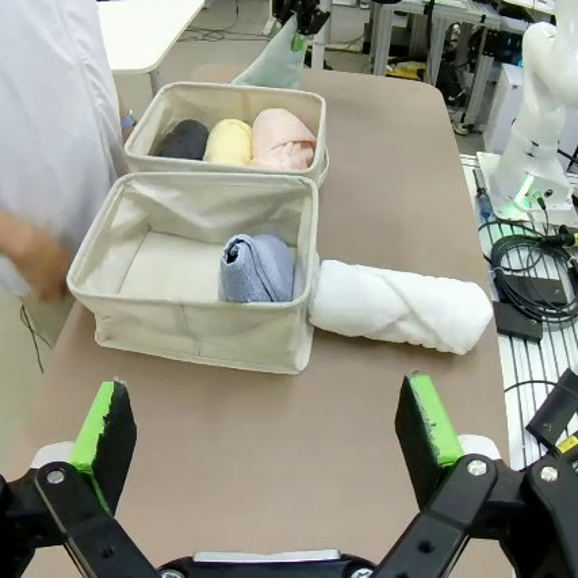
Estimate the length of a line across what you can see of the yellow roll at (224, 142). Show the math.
True size ≈ 7.3 cm
Edges: (207, 142), (252, 142)
Size in pixels = 252 − 207 = 45 px
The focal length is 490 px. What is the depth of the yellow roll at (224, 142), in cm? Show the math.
Depth = focal length × true size / size in pixels = 490 × 7.3 / 45 = 79.5 cm
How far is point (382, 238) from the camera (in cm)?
74.6
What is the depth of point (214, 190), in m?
0.665
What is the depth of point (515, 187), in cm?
97.5
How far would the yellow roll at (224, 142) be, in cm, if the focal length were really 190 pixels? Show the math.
Depth = focal length × true size / size in pixels = 190 × 7.3 / 45 = 30.8 cm
